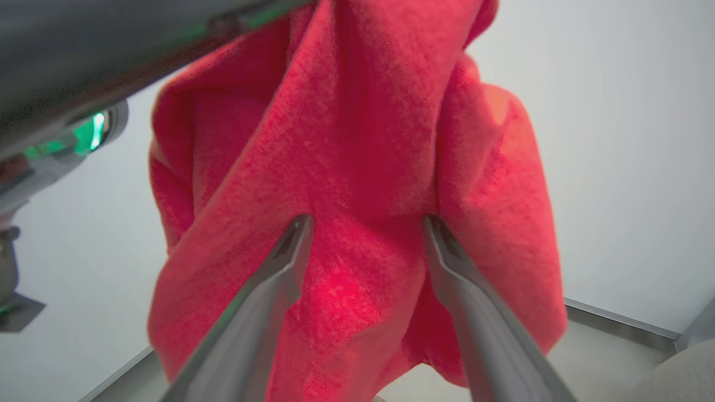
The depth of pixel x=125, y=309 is 47 cm.
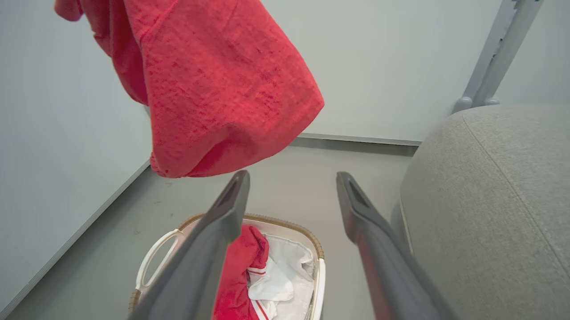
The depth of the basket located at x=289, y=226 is 42 cm.
